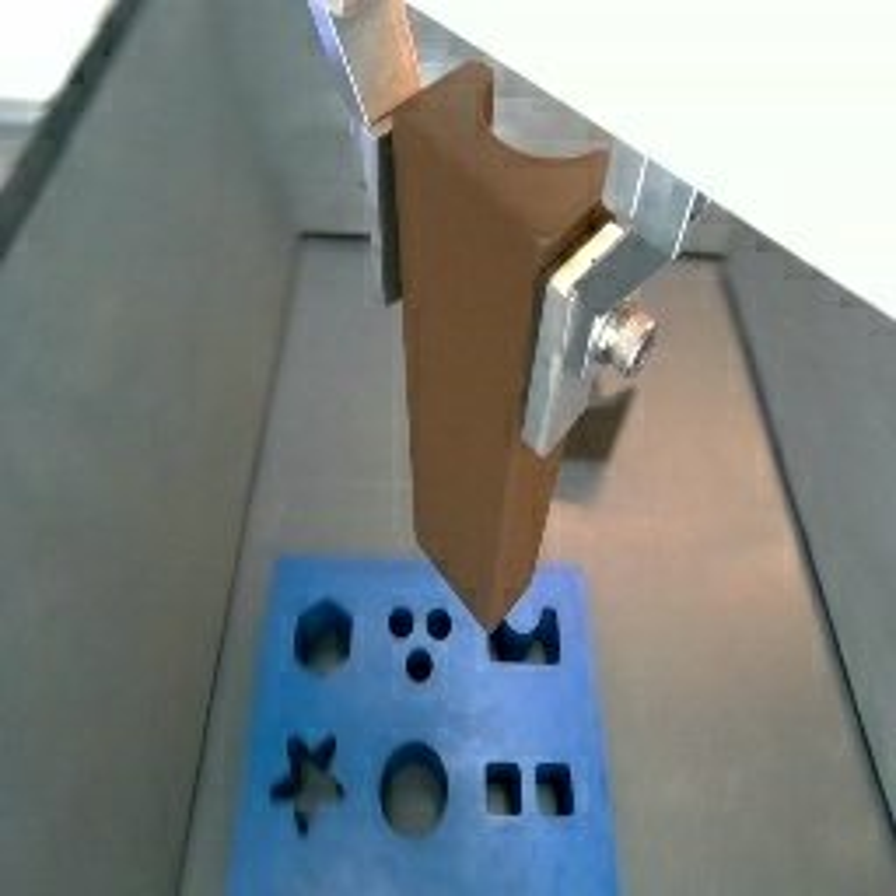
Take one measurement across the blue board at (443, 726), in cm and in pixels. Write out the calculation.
True size ≈ 22.6 cm
Endpoints: (253, 726), (600, 726)
Size in the image = 600 − 253 = 347 px
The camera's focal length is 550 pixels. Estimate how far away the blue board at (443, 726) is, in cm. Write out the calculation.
Distance = focal length × true size / size in the image = 550 × 22.6 / 347 = 35.8 cm
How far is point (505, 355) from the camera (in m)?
0.136
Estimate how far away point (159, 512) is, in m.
0.406
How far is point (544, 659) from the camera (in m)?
0.419
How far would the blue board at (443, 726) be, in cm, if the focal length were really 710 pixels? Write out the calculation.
Distance = focal length × true size / size in the image = 710 × 22.6 / 347 = 46.2 cm
